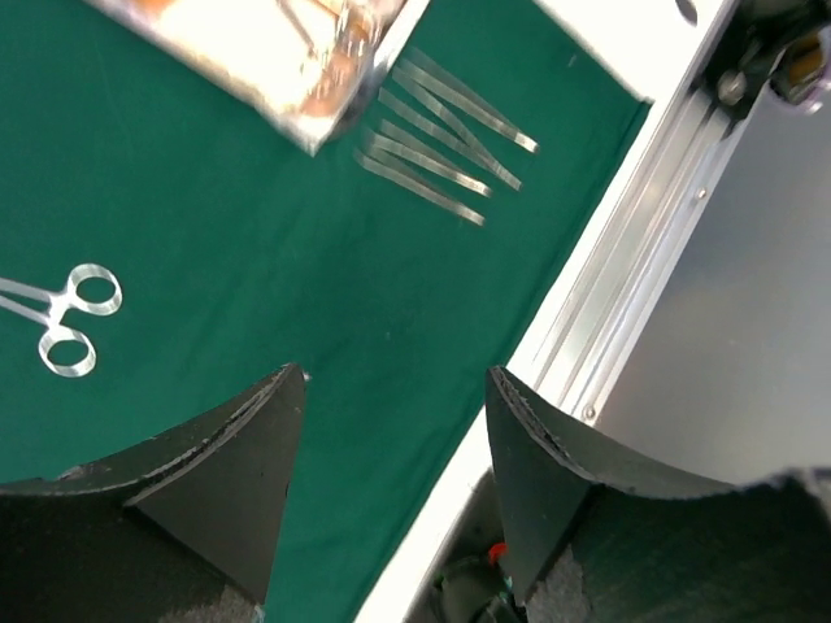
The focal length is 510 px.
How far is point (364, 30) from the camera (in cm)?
37.2
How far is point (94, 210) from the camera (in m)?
0.335
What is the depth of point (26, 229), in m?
0.325
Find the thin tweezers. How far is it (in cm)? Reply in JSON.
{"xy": [431, 77], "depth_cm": 39.7}
